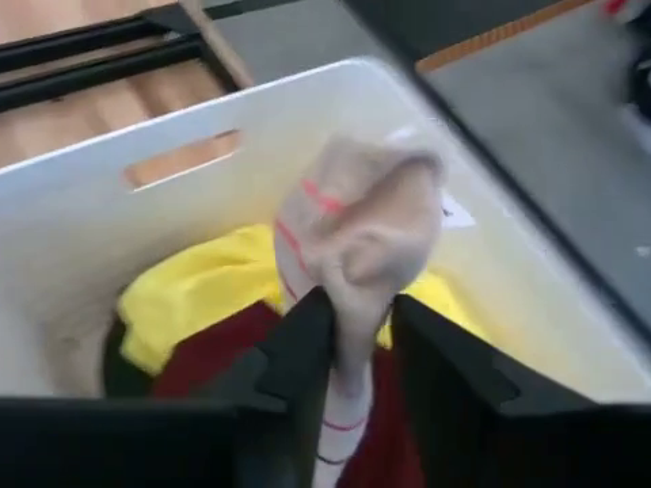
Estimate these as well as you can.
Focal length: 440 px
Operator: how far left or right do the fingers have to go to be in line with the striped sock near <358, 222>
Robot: left by 0.1 cm
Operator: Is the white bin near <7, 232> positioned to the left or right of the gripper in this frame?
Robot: left
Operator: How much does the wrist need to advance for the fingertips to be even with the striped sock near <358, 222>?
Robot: 0.5 cm
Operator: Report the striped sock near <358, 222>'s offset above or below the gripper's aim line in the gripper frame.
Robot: up by 2.3 cm
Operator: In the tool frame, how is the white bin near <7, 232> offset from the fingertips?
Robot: left by 18.2 cm / down by 2.2 cm / forward by 13.1 cm
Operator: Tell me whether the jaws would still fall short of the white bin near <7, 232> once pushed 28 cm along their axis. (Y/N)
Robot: N
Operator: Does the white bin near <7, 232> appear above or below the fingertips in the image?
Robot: above
